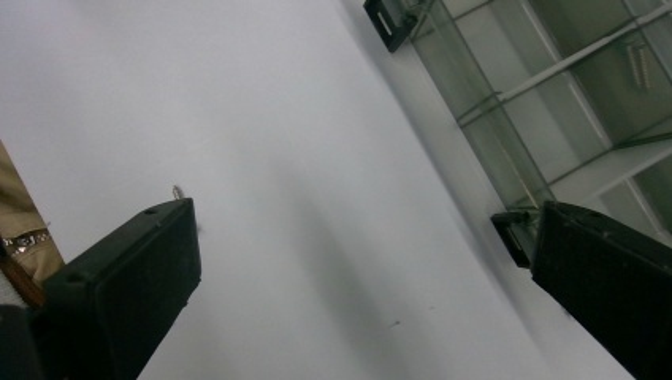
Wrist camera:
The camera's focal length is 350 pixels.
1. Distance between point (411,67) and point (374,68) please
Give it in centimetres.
Estimated: 1.8 cm.
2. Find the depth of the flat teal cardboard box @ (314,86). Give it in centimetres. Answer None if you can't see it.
None
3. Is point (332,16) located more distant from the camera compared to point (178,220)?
Yes.
